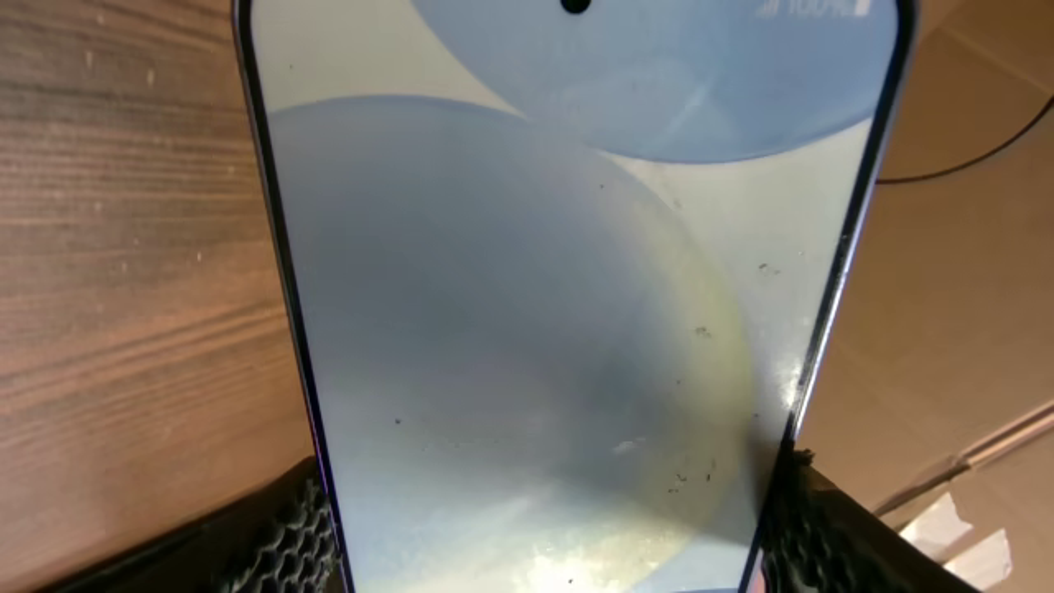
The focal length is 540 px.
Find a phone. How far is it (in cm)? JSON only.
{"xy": [568, 172], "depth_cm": 6.7}
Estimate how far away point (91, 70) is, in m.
0.127
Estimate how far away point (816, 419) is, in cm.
84.1
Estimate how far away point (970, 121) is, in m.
0.670
